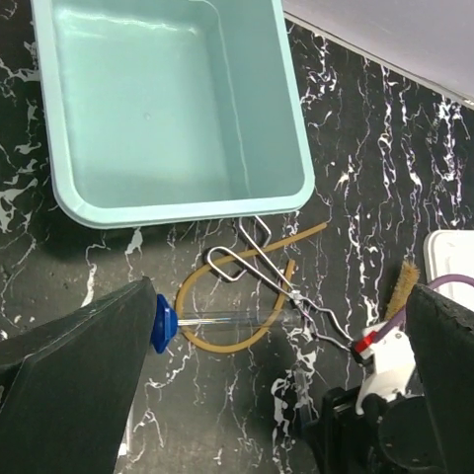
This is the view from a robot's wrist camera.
**Along the image's horizontal axis, which side of the pale teal plastic tub seen at [179, 147] do the jaws fall on?**
Right.

**Does the gripper undershoot the pale teal plastic tub seen at [179, 147] with its fingertips when it advances 620 mm in its pointing direction?**
No.

